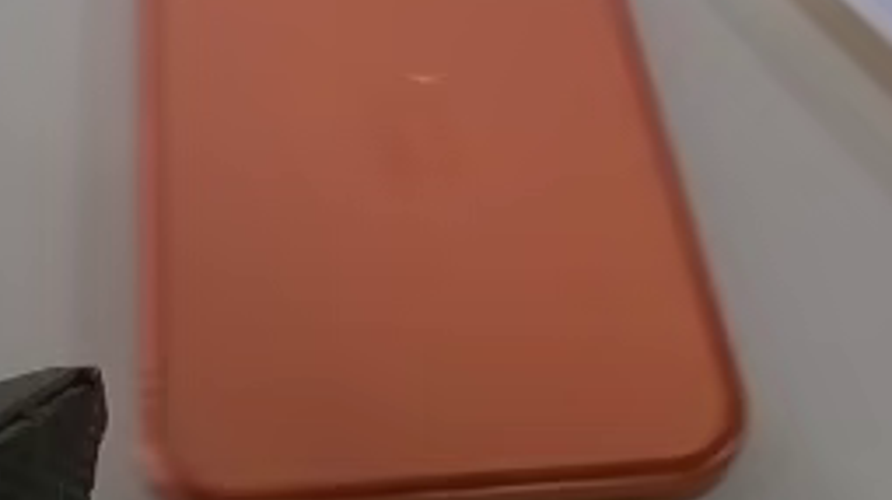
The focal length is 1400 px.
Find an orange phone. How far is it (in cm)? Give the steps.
Position in the image: (473, 166)
Opposite edges: (143, 131), (660, 116)
Span in the image = sqrt((660 - 143)**2 + (131 - 116)**2) = 517 px
Physical span ~ 7.4 cm
Depth = focal length * physical span / span in the image = 1400 * 7.4 / 517 = 20.0 cm
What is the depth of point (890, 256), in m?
0.203
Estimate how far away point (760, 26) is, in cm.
23.1
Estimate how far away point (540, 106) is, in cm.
20.3
